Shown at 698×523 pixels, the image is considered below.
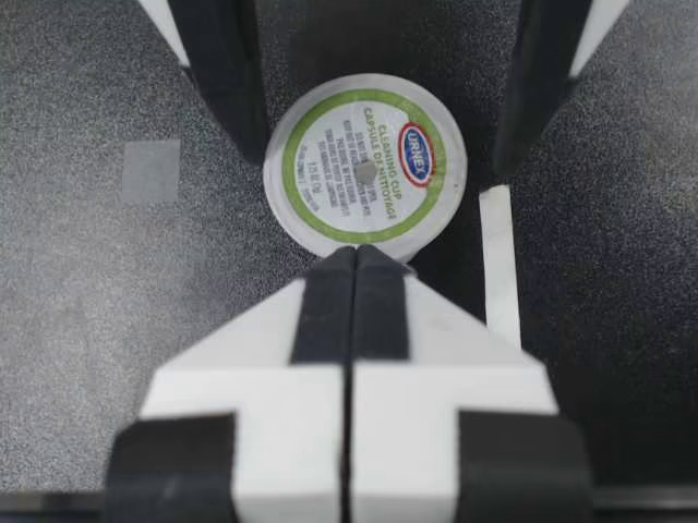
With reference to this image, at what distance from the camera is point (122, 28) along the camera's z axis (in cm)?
23.7

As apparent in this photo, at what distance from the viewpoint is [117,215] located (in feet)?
0.726

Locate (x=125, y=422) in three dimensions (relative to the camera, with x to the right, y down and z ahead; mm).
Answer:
(-65, 45, 206)

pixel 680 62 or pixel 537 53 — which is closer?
pixel 537 53

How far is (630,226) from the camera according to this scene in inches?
8.08

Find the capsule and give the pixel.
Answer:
(362, 165)

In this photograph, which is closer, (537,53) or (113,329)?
(537,53)

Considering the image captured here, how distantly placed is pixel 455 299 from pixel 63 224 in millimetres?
126

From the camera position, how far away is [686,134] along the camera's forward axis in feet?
0.689

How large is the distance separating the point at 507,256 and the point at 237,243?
0.082m

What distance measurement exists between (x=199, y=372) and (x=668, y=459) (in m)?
0.161

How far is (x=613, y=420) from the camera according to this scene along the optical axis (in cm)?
19.3

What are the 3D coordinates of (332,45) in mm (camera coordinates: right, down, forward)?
(-4, -74, 228)

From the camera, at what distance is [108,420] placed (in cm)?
20.7

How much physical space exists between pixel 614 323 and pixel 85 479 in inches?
6.32

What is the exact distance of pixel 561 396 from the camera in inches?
7.72

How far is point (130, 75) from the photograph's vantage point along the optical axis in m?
0.232
